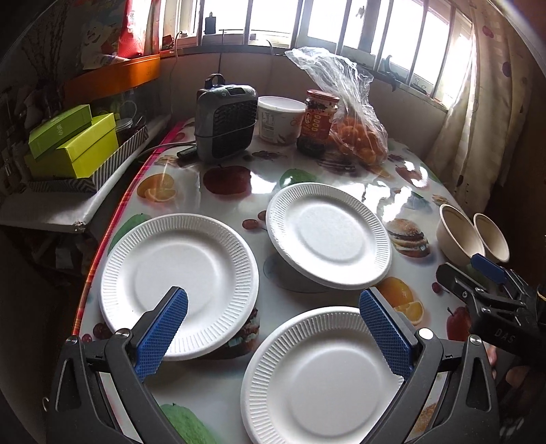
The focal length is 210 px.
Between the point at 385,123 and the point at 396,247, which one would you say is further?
the point at 385,123

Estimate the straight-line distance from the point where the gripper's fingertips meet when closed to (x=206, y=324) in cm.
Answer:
8.6

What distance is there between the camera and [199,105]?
263 millimetres

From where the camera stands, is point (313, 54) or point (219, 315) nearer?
point (219, 315)

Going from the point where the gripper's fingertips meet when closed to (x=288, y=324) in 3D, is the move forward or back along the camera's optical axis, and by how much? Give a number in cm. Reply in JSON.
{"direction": "forward", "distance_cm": 4.8}

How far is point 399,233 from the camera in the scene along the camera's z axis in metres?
0.29

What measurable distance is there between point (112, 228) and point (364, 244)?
35.6 cm

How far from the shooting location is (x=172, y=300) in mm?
92

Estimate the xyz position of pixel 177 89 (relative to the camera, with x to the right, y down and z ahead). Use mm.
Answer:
(-288, -430, 490)

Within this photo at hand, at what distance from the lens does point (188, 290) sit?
19.5 centimetres

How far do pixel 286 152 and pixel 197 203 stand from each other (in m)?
0.23

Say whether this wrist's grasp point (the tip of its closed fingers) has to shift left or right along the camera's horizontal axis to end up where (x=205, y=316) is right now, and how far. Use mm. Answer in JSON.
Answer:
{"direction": "left", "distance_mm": 61}

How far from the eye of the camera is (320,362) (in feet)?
0.54

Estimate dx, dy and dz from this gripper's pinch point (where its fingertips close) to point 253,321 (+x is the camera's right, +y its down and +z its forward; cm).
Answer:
(-1.7, 5.4, 5.8)

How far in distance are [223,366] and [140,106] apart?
0.62 metres

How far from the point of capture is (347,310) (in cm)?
18.9

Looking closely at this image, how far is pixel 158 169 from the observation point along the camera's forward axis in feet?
1.07

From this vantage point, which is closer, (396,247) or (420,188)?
(396,247)

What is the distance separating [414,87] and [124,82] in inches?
36.03

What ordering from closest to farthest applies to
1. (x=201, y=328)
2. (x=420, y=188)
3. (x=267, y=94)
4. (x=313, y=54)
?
(x=201, y=328) → (x=313, y=54) → (x=420, y=188) → (x=267, y=94)

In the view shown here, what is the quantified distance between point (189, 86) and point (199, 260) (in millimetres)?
567

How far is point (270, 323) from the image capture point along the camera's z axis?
19.0 centimetres

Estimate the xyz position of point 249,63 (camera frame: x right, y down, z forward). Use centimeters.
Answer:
(-6.4, -48.6, 47.2)

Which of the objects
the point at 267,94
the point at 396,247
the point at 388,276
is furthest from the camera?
the point at 267,94

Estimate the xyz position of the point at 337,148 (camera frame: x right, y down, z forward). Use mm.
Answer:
(146, -180, 425)

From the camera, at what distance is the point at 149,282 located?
19.1 centimetres

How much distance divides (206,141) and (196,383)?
324 mm
